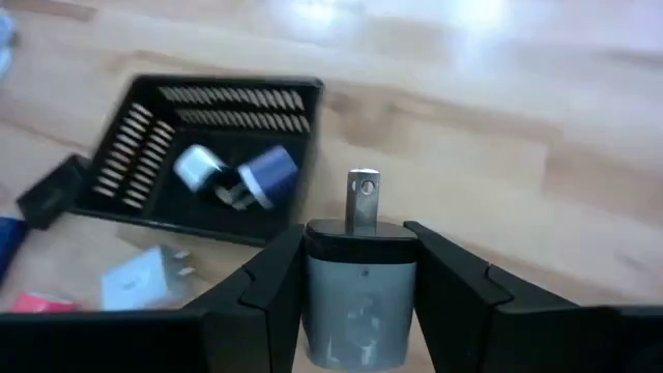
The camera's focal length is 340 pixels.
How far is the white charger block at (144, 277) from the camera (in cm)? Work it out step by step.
Actual size ≈ 5.6 cm
Edges: (102, 280), (188, 275)
Size in pixels = sqrt((188 - 102)^2 + (280 - 275)^2) = 86 px
Depth = focal length * actual size / size in pixels = 340 * 5.6 / 86 = 22.1 cm
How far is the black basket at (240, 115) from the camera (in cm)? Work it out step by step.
Actual size ≈ 14.4 cm
Edges: (108, 130), (304, 165)
Size in pixels = sqrt((304 - 108)^2 + (165 - 130)^2) = 199 px
Depth = focal length * actual size / size in pixels = 340 * 14.4 / 199 = 24.6 cm
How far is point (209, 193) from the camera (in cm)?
24.8
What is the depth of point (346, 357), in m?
0.082
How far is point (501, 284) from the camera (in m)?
0.065
